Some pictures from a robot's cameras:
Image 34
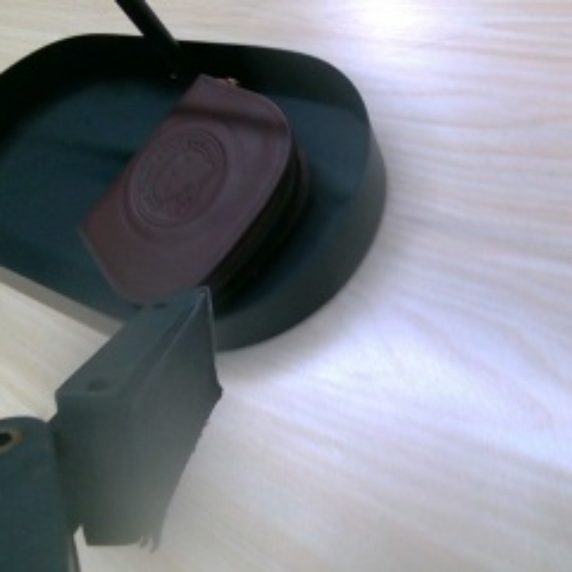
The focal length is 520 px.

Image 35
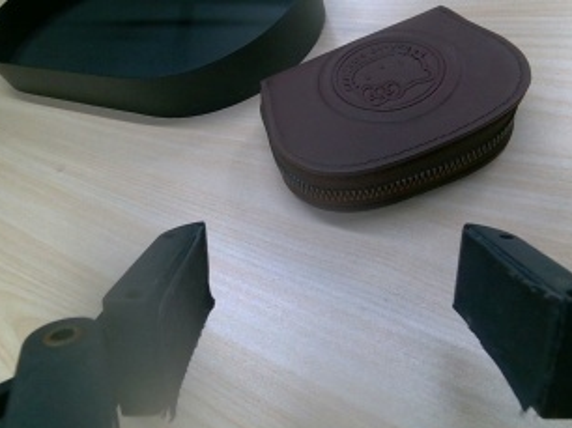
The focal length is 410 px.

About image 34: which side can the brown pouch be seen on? left
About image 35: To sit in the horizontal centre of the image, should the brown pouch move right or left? left
